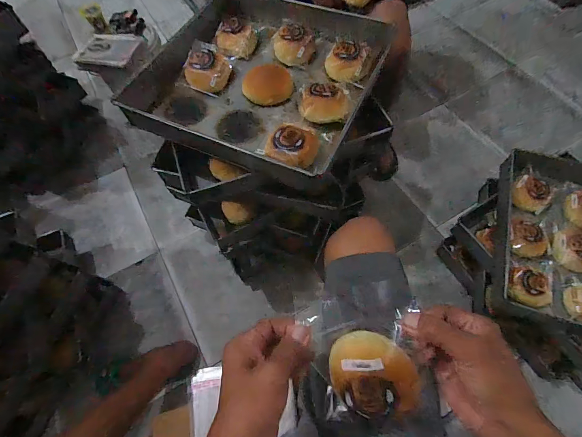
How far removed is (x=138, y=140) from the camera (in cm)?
118.9

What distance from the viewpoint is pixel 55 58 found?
1.420m

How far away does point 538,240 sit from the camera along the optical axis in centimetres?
72.0

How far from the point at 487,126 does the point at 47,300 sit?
1507 mm

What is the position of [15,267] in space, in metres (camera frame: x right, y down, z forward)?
(-0.557, 0.100, 0.635)

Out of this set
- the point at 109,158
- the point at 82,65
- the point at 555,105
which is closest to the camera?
the point at 82,65

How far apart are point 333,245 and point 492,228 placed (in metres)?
0.566

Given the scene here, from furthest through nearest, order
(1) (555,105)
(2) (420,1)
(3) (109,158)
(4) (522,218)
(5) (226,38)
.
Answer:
1. (2) (420,1)
2. (1) (555,105)
3. (3) (109,158)
4. (4) (522,218)
5. (5) (226,38)

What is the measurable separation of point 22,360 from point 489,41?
214.3 centimetres

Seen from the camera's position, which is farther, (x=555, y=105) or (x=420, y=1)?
(x=420, y=1)

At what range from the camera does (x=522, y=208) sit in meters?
0.753

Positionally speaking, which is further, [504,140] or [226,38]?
[504,140]

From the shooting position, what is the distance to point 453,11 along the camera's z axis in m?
1.745

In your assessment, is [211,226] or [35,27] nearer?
[211,226]

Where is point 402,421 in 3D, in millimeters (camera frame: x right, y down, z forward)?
(127, 230, 354)

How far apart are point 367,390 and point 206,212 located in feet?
1.752

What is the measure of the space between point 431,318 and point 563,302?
61.1 centimetres

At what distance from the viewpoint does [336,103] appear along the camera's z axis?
1.861 ft

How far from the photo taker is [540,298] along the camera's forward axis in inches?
26.23

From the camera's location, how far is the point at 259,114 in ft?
2.026

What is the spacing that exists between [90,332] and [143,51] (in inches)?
35.69

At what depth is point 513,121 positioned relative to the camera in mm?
1178

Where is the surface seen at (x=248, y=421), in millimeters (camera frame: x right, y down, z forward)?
(-36, 170, 263)
